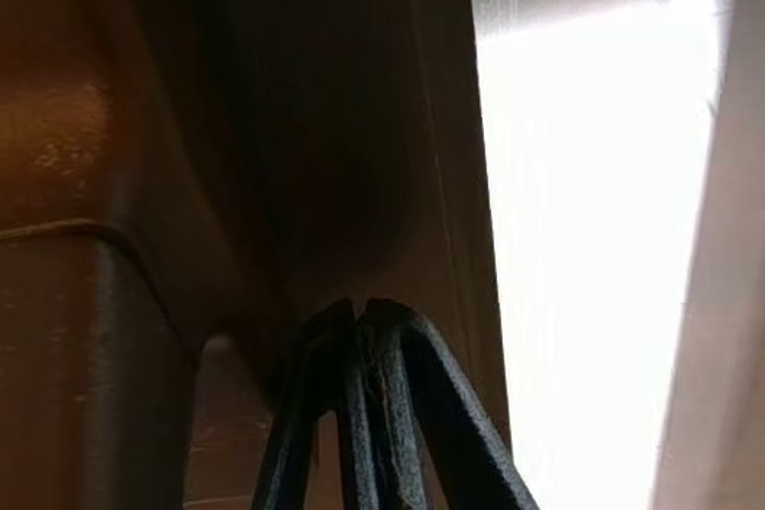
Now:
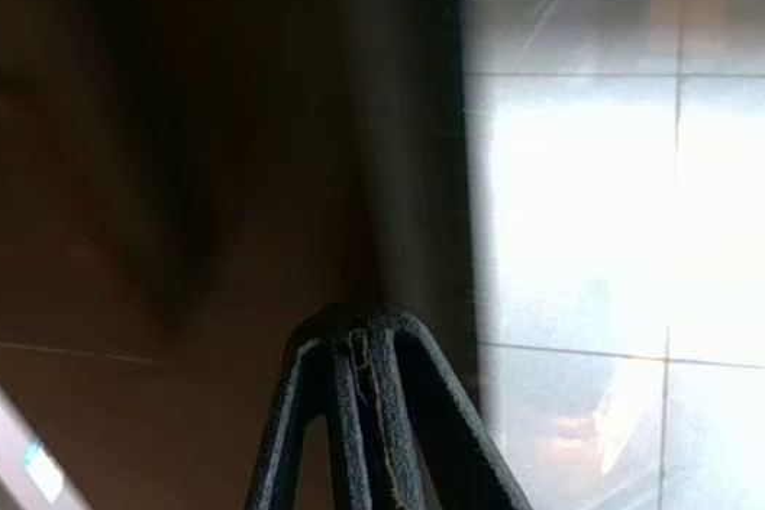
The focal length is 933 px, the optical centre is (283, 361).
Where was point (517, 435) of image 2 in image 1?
hidden
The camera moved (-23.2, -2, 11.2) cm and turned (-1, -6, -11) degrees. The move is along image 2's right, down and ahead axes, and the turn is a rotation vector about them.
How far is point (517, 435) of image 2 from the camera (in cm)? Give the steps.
In image 1: hidden, so can't triangulate
Depth by eye ≈ 130.8 cm
